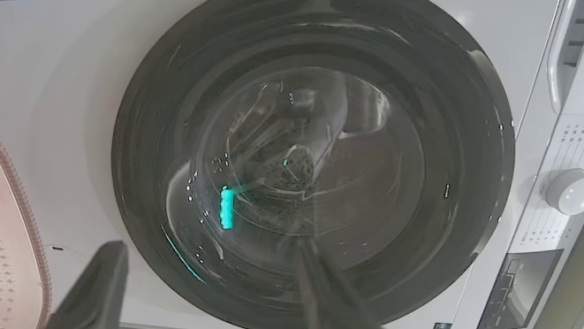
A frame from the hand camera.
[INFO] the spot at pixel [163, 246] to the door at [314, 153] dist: 249 mm
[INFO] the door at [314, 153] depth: 588 mm
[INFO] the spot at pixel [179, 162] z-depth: 561 mm
